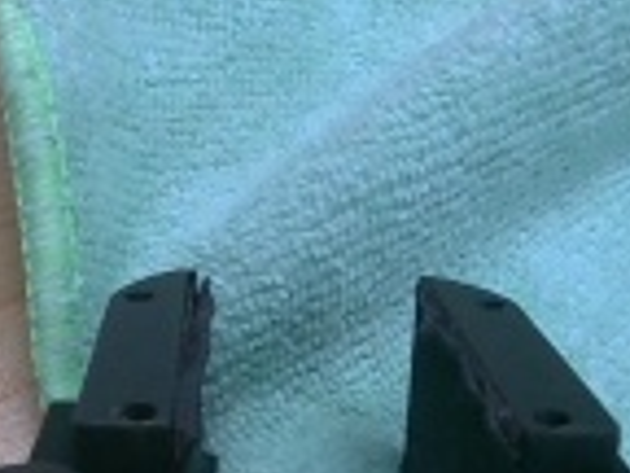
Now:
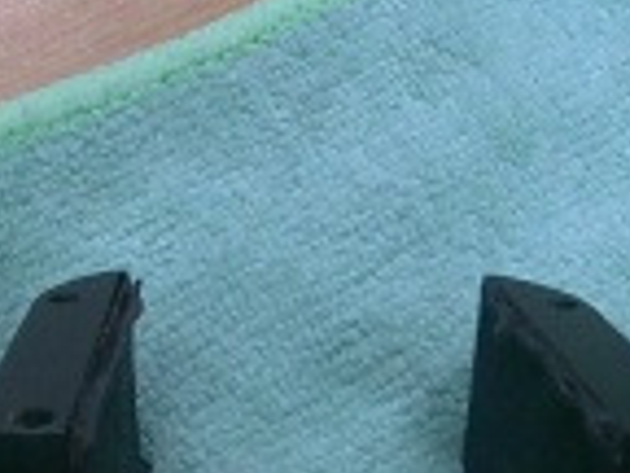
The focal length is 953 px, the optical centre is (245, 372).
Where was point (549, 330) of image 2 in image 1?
on the gripper
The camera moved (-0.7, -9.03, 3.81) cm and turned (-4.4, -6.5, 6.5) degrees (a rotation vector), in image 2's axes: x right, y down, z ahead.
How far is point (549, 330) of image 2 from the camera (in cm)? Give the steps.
Same point in image 1: it moves with the camera, so can't triangulate
Estimated depth ≈ 8.7 cm
